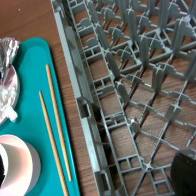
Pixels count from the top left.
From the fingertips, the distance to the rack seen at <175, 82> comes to 10.1 in.
